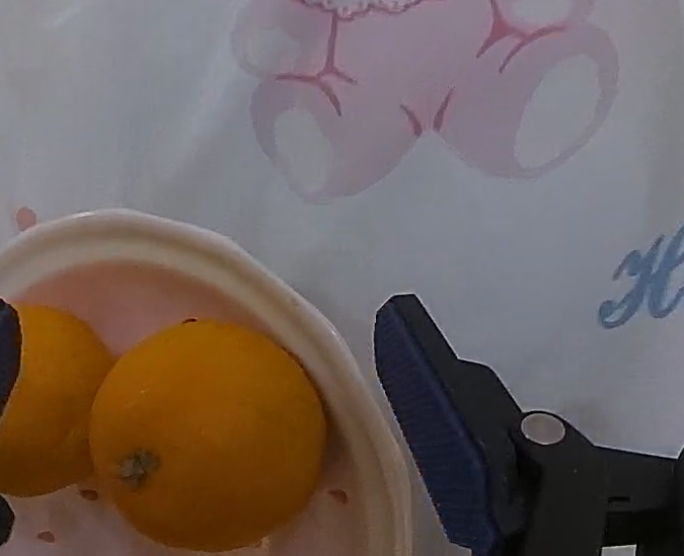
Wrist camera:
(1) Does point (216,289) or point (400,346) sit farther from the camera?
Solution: That's point (216,289).
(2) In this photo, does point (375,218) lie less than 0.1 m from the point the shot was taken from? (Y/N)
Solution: N
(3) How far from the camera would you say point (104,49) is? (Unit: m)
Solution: It's roughly 0.198 m from the lens.
